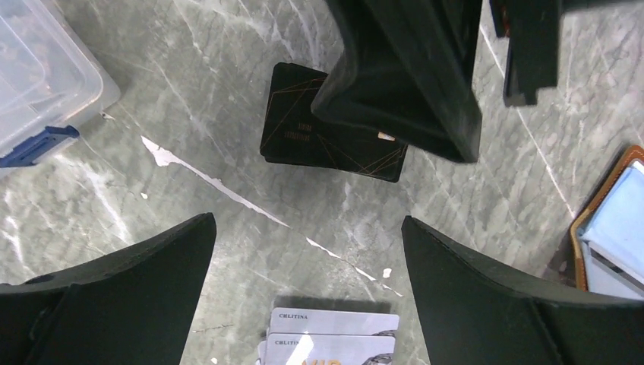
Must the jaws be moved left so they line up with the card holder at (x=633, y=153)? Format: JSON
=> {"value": false}
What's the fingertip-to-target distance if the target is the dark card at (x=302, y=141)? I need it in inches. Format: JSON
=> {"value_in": 2.5}
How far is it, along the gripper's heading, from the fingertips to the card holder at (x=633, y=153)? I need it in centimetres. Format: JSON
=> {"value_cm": 8.9}
